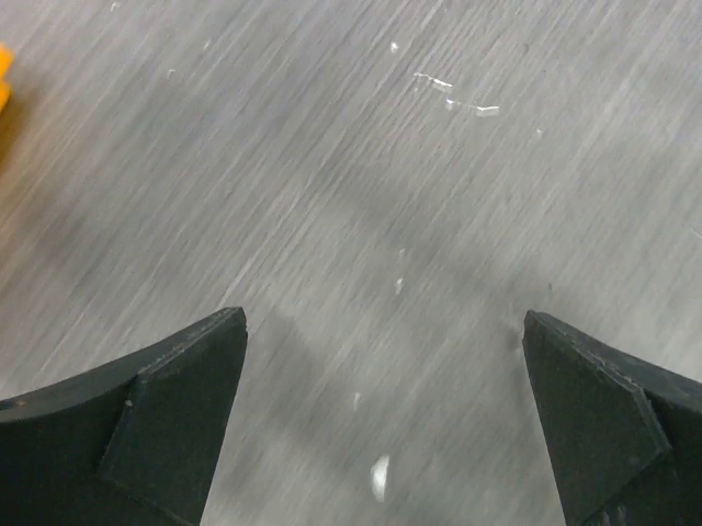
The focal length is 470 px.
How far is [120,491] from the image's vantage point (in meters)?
0.084

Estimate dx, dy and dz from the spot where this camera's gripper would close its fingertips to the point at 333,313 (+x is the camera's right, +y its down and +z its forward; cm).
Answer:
(-1.6, 0.0, 2.9)

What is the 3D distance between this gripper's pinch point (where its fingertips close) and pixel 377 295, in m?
0.027

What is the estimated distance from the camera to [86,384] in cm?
9.3

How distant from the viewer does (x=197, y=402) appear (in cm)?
11.7

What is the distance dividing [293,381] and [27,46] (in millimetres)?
228

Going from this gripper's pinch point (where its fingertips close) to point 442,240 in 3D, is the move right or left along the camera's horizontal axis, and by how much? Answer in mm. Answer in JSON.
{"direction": "right", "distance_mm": 24}

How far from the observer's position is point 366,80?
0.197 metres

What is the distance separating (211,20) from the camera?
8.98 inches

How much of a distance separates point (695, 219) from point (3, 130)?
0.309 metres

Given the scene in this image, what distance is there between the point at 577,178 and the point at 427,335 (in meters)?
0.078

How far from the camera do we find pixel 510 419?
152 mm

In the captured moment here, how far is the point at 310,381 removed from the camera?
0.573 feet

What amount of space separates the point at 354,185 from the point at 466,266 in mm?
55

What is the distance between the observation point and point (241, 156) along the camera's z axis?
20.6cm

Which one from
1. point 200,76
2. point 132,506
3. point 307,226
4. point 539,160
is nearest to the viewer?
point 132,506

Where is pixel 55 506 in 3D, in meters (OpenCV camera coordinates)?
(-0.041, 0.034, 0.070)

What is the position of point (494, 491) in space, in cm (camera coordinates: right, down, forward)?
(4.6, 7.4, 14.9)

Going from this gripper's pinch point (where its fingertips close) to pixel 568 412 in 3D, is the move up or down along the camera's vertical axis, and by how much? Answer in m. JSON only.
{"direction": "down", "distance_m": 0.017}

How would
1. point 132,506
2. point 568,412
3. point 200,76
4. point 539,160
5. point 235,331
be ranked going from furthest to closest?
1. point 200,76
2. point 539,160
3. point 235,331
4. point 568,412
5. point 132,506

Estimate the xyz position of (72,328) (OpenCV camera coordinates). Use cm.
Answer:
(-11.7, 2.8, 21.0)

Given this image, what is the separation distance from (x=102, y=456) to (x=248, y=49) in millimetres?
188

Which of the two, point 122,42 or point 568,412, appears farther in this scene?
point 122,42

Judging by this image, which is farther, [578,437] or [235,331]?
[235,331]

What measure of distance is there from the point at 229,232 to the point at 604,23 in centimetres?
16.9

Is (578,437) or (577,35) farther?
(577,35)

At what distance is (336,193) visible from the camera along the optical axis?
0.189 m
